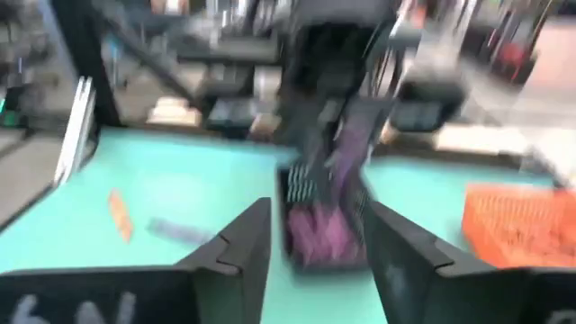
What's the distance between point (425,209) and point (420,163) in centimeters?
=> 11.4 cm
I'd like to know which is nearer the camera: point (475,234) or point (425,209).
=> point (475,234)
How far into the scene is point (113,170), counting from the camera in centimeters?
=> 43.1 cm
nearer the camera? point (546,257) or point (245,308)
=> point (245,308)
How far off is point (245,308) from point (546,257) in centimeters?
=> 43.0 cm
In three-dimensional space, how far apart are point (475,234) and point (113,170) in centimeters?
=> 50.0 cm
